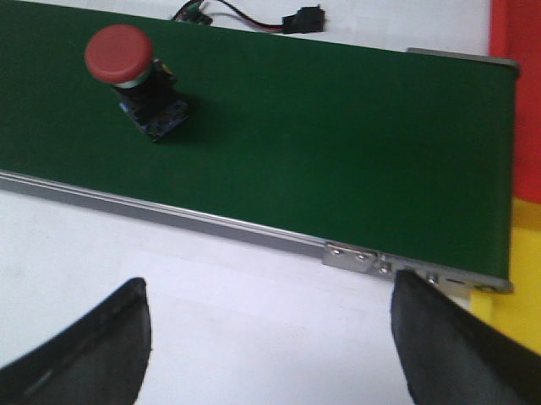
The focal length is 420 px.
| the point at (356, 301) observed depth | 31.7 centimeters |
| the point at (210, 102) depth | 30.2 centimeters |
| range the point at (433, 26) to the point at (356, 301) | 26.4 centimeters |
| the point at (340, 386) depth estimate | 29.8 centimeters |
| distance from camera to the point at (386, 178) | 27.4 centimeters |
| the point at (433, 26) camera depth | 39.1 centimeters |
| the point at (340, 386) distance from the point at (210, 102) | 22.4 centimeters |
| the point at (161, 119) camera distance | 28.0 centimeters |
